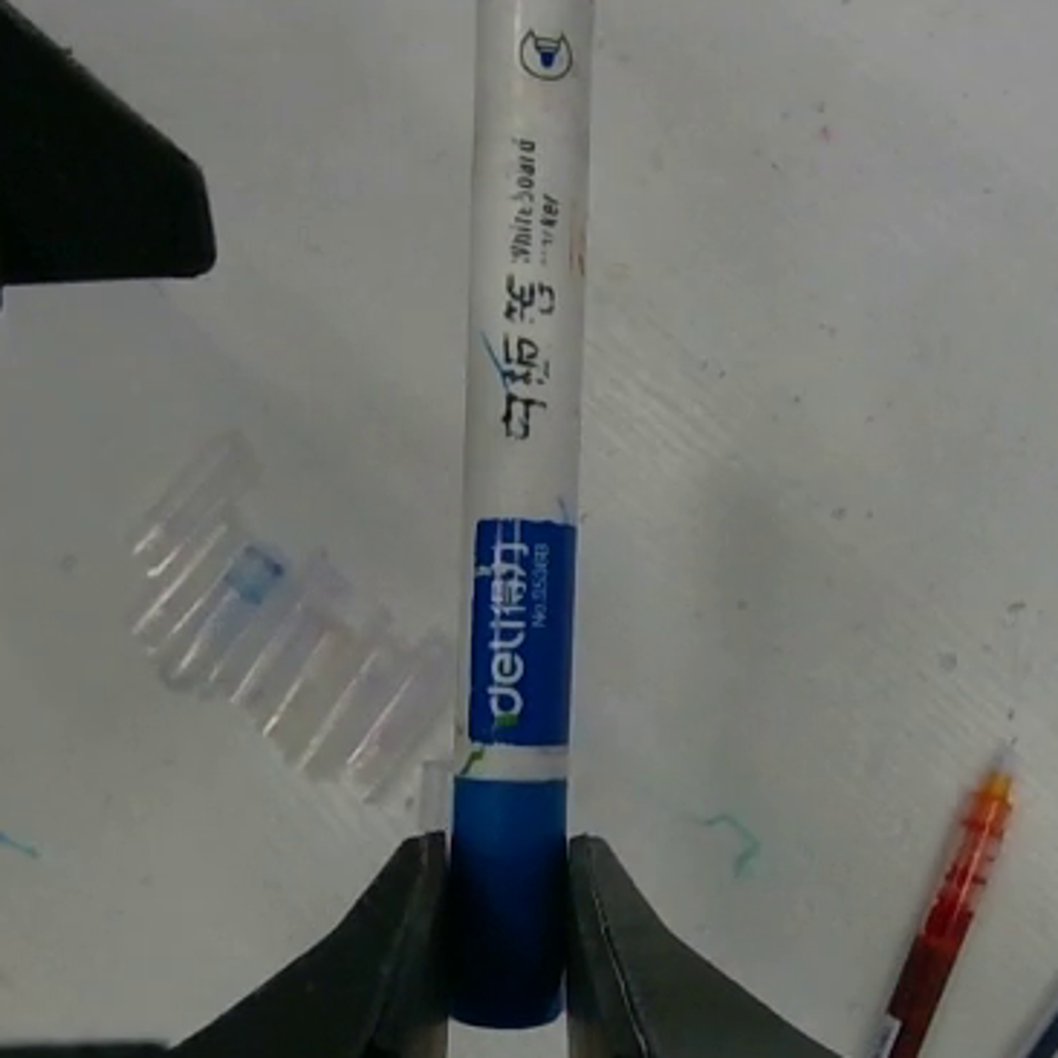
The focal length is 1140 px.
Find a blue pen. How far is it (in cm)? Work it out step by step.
Position in the image: (536, 50)
Opposite edges: (466, 493), (576, 496)
Apparent size = √((576 - 466)² + (496 - 493)²) = 110 px
True size ≈ 1.4 cm
Depth = focal length · true size / apparent size = 1140 · 1.4 / 110 = 14.5 cm
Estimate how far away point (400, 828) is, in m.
0.285
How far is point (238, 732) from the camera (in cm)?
29.9
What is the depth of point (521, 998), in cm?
13.7
